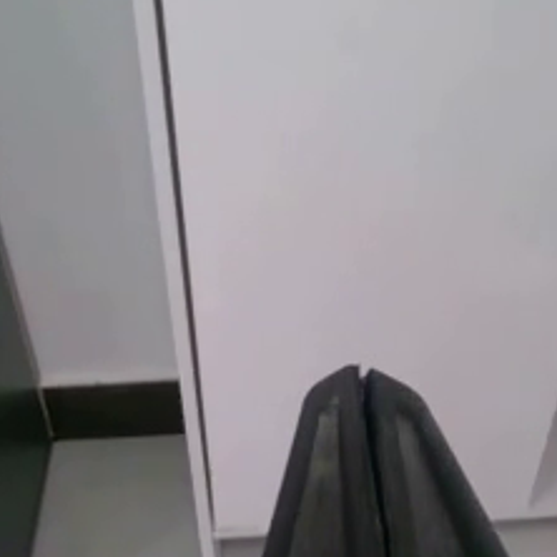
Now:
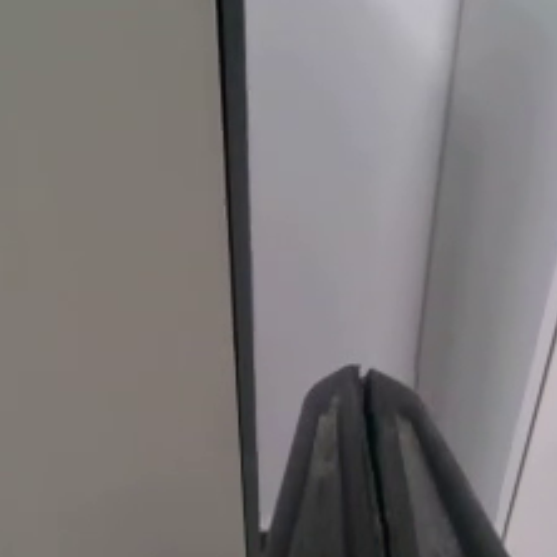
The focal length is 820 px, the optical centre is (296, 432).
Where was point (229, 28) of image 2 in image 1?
out of view
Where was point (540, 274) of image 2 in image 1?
out of view
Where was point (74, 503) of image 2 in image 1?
out of view
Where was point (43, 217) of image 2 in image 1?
out of view
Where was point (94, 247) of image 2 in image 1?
out of view
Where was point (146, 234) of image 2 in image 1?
out of view
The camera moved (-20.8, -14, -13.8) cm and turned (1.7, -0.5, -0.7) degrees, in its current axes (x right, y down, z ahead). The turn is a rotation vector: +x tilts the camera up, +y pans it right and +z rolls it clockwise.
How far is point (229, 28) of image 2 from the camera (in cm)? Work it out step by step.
In image 1: out of view, so can't triangulate
Depth by eye ≈ 40.4 cm
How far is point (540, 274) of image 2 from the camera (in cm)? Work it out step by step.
In image 1: out of view, so can't triangulate
Depth by eye ≈ 48.6 cm
